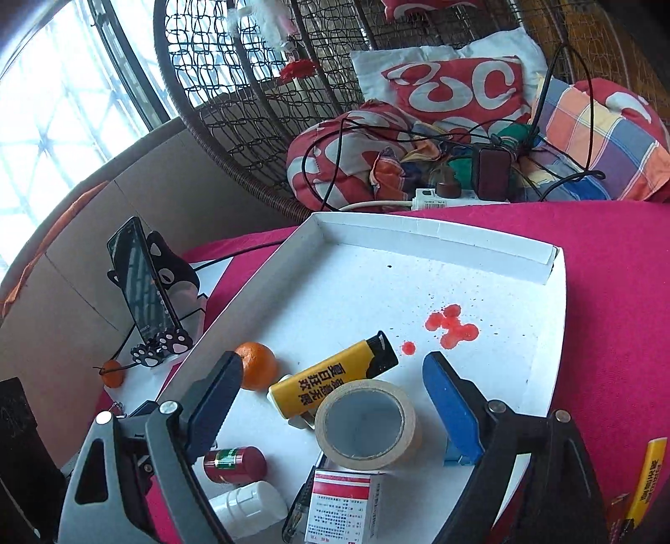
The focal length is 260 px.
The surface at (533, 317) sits 144 millimeters from the camera.
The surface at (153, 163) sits 400 millimeters from the camera.
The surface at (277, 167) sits 418 millimeters from the camera.
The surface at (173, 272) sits 283 millimeters from the camera.
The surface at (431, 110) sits 461 millimeters from the camera.
